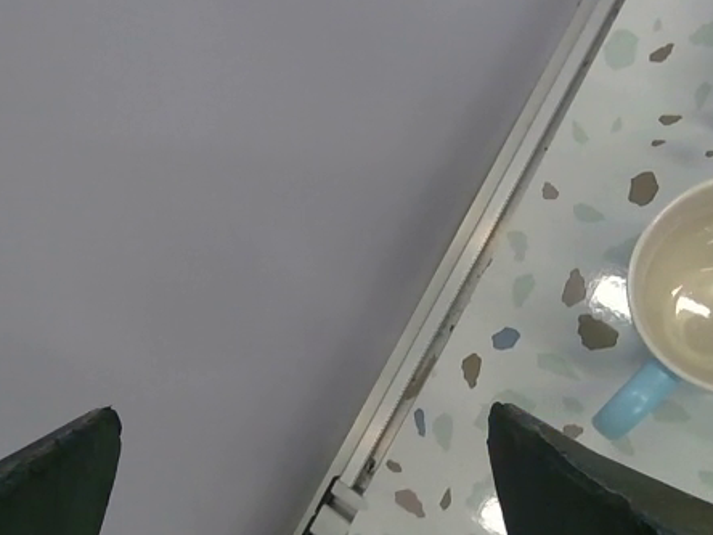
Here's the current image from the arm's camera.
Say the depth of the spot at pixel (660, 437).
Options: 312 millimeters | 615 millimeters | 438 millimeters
312 millimeters
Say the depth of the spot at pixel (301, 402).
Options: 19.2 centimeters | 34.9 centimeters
34.9 centimeters
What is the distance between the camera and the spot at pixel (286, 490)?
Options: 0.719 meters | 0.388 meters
0.388 meters
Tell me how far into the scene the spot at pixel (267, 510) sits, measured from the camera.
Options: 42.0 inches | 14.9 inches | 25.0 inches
14.9 inches
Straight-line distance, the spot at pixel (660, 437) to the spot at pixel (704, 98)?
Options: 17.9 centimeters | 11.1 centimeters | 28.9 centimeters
17.9 centimeters
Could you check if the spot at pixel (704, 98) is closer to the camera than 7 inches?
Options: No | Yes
No
